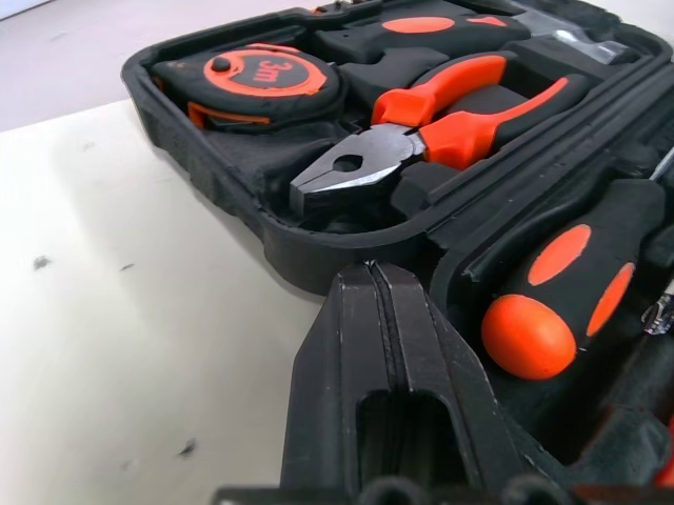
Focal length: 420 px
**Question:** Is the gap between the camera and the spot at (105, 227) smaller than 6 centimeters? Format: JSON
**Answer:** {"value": false}

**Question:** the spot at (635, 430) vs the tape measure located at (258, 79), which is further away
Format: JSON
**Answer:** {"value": "tape measure located at (258, 79)"}

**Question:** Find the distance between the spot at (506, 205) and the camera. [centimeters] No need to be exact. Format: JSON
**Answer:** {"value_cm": 11}

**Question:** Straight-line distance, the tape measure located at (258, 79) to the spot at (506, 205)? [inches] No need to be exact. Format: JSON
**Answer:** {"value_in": 4}

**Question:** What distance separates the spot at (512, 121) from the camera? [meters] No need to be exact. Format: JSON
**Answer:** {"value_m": 0.14}

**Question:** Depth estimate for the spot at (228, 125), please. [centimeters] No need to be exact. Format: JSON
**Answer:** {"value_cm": 13}

